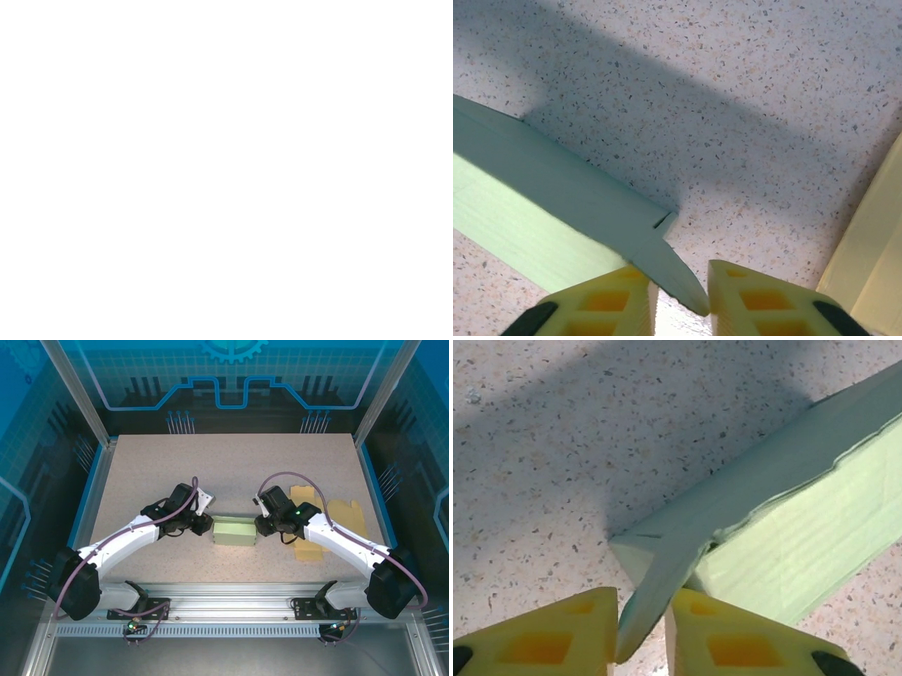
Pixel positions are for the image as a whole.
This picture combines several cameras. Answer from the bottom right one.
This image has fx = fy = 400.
**Along the direction of approach, how far does the box at (821, 523) lie ahead of the tips in centimeters?**
Approx. 3.0 cm.

**Compared with the jaws, is the box at (821, 523) on the left or the right?**
Right.

